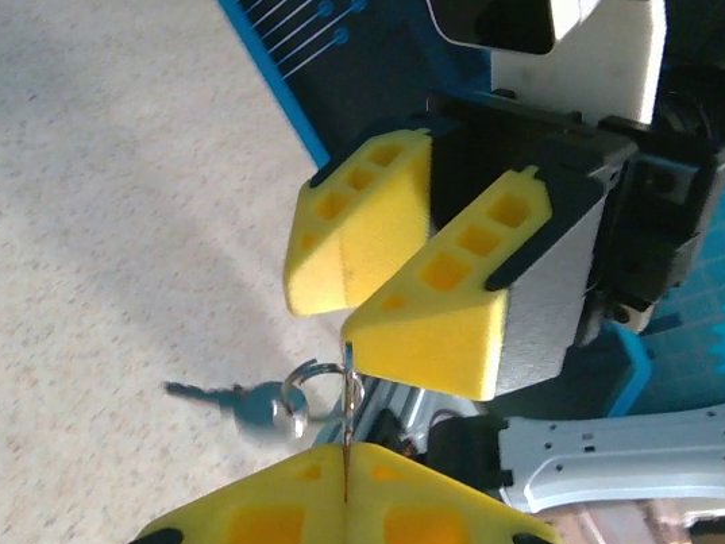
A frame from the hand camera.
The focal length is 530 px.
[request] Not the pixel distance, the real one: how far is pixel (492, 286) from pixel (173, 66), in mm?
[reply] 487 millimeters
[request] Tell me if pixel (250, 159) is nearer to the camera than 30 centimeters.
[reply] no
